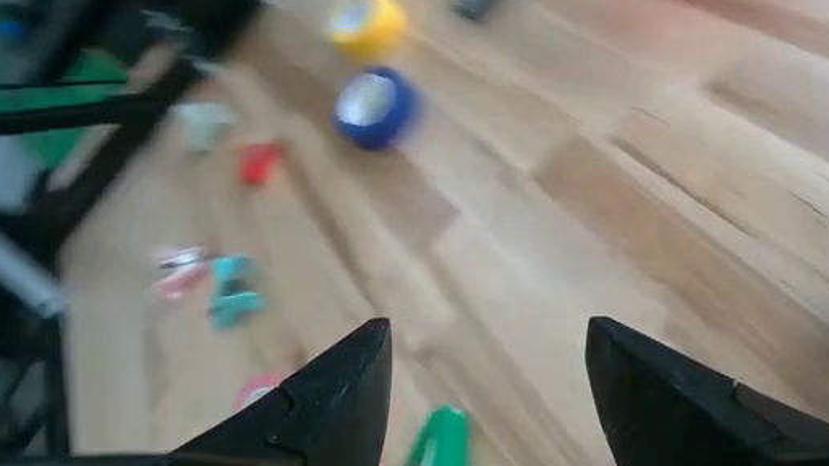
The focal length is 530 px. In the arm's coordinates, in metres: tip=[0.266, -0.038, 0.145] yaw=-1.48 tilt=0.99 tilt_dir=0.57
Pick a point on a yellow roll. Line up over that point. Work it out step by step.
Yellow roll: pixel (366, 20)
Spot straight below the gripper: (674, 430)
Gap right in the picture ≈ -0.172 m
Gap up in the picture ≈ 0.335 m
Picture right, in the arm's axes = (cos(yaw), sin(yaw)) = (cos(-1.48), sin(-1.48)) = (0.091, -0.996)
Picture up, in the arm's axes = (-sin(yaw), cos(yaw)) = (0.996, 0.091)
Move = gap right * picture right + gap up * picture up = -0.172 * (0.091, -0.996) + 0.335 * (0.996, 0.091) = (0.318, 0.202) m
Target = tip + move = (0.266, -0.038) + (0.318, 0.202) = (0.584, 0.164) m
Distance to move = sqrt(0.318^2 + 0.202^2) = 0.377 m
Lined up already (within 0.02 m)? 0.377 >= 0.02, so no
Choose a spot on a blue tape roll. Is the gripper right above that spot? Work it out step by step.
Blue tape roll: pixel (378, 101)
Spot straight below the gripper: (674, 430)
Gap right in the picture ≈ -0.156 m
Gap up in the picture ≈ 0.240 m
Picture right, in the arm's axes = (cos(yaw), sin(yaw)) = (cos(-1.48), sin(-1.48)) = (0.091, -0.996)
Picture up, in the arm's axes = (-sin(yaw), cos(yaw)) = (0.996, 0.091)
Move = gap right * picture right + gap up * picture up = -0.156 * (0.091, -0.996) + 0.240 * (0.996, 0.091) = (0.225, 0.177) m
Target = tip + move = (0.266, -0.038) + (0.225, 0.177) = (0.491, 0.139) m
Distance to move = sqrt(0.225^2 + 0.177^2) = 0.286 m
Lined up (within 0.02 m)? 0.286 >= 0.02, so no
